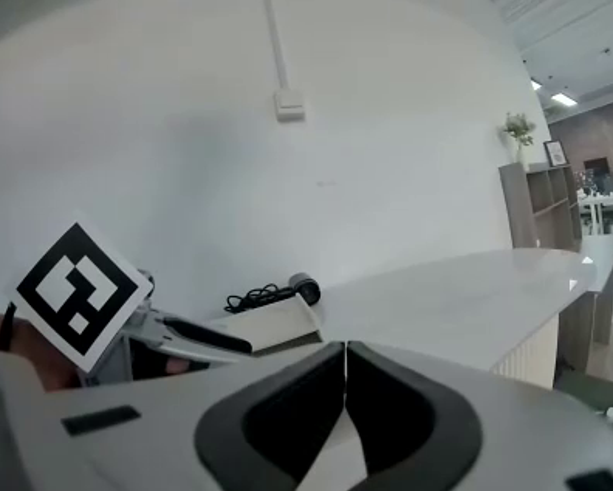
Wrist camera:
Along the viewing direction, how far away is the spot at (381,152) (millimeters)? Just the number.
742
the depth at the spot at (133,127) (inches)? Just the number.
22.6
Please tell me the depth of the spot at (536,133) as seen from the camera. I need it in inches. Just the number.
39.9
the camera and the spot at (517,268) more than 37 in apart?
no
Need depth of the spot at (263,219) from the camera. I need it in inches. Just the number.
26.3
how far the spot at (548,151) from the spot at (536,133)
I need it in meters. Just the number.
0.160
